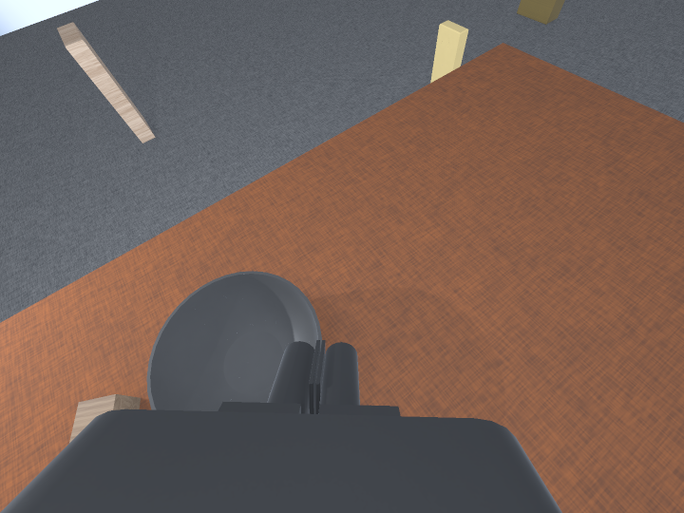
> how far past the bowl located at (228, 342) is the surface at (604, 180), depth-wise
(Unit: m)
0.061
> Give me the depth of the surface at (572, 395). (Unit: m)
0.273
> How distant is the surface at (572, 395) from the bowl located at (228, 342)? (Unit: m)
0.329
